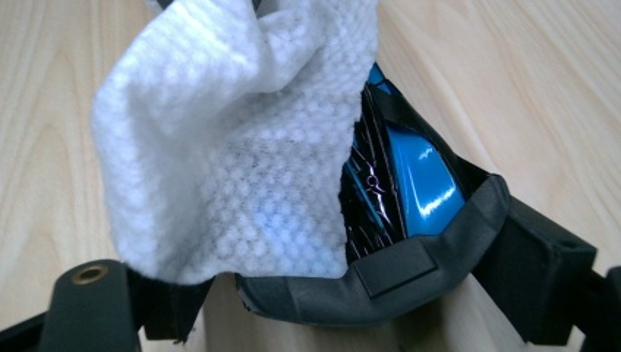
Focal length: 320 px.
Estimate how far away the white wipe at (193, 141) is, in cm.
6.1
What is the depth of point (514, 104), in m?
0.132
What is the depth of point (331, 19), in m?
0.078
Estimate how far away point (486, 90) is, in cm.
13.5
